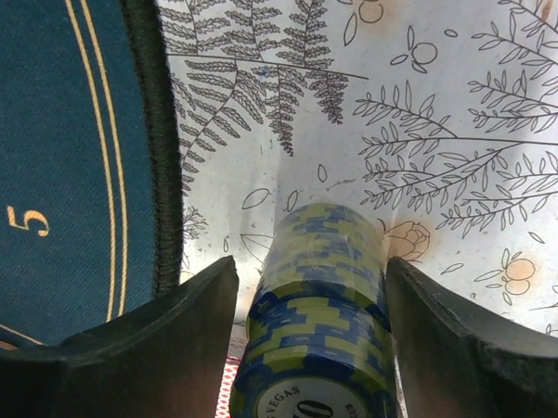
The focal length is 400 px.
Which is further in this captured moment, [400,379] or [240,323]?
[240,323]

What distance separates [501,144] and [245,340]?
124mm

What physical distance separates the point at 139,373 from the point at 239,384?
0.030m

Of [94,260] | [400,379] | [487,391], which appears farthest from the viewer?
[94,260]

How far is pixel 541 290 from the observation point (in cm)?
14.2

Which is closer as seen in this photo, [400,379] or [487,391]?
[487,391]

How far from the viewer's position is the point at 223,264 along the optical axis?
0.135 metres

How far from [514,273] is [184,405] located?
0.397 feet

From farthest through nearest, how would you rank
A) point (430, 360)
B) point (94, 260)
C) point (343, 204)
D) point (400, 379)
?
point (94, 260) → point (343, 204) → point (400, 379) → point (430, 360)

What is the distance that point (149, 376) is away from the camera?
72 millimetres

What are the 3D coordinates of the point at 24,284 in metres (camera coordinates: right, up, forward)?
(-0.108, -0.032, 0.179)

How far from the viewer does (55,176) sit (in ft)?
0.496

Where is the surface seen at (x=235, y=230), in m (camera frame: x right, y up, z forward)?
(-0.016, -0.008, 0.153)

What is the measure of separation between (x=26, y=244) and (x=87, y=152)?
54 mm

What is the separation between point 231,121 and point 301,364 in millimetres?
82

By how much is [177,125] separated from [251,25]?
1.62 inches

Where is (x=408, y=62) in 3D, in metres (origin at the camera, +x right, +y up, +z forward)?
(0.038, 0.043, 0.116)

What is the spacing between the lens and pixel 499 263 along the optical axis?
0.459 ft

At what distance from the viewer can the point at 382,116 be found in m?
0.124

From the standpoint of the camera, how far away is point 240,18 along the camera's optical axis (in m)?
0.120

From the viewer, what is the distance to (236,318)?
173 mm

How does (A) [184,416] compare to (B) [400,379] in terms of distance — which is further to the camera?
(B) [400,379]

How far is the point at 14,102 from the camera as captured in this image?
0.463 feet
